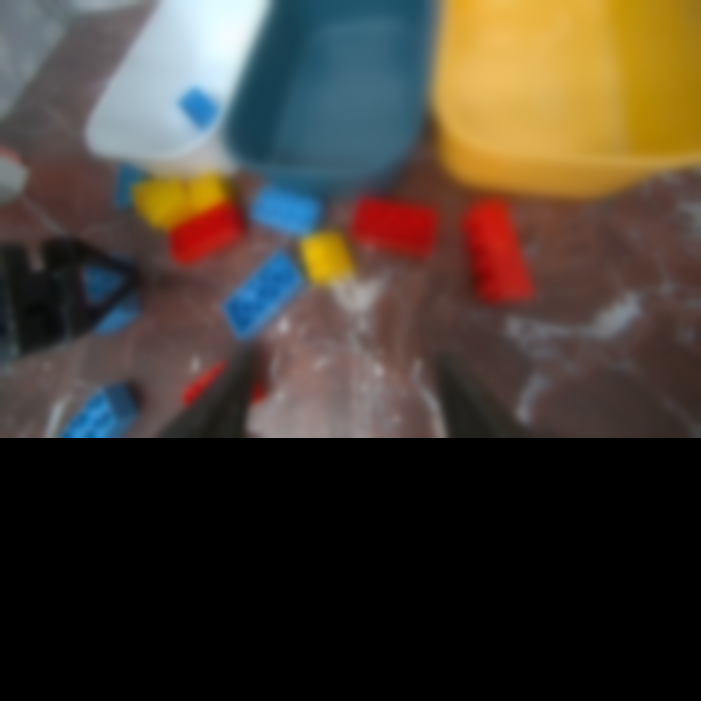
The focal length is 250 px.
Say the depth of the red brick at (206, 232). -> About 23.0 centimeters
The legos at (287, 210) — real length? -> About 6.9 centimeters
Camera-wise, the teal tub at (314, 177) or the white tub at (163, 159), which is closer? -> The teal tub
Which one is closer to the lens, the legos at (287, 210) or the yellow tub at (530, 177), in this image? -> The yellow tub
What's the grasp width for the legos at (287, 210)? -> About 3.3 centimeters
